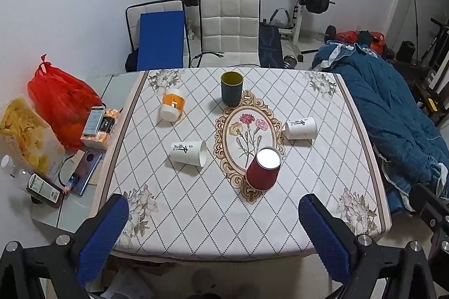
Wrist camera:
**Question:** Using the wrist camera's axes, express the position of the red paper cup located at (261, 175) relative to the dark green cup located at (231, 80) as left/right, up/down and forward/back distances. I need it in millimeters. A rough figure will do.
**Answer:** right 58 mm; down 278 mm; back 189 mm

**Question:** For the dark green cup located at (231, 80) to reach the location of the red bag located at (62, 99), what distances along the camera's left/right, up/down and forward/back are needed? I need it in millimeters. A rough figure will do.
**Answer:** left 567 mm; down 61 mm; back 109 mm

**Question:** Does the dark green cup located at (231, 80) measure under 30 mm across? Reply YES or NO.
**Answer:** NO

